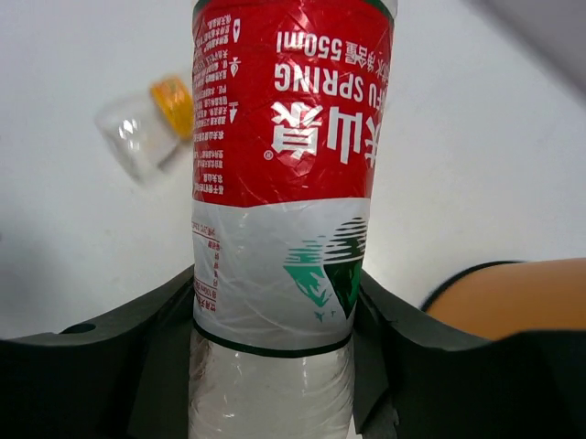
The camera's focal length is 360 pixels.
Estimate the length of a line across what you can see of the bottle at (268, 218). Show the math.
Actual size: about 4.7 cm
Endpoints: (192, 218), (367, 220)
Size in pixels = sqrt((367 - 192)^2 + (220 - 218)^2) = 175 px
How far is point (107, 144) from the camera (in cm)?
35.9
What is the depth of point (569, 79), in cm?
37.9
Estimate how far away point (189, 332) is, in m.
0.106
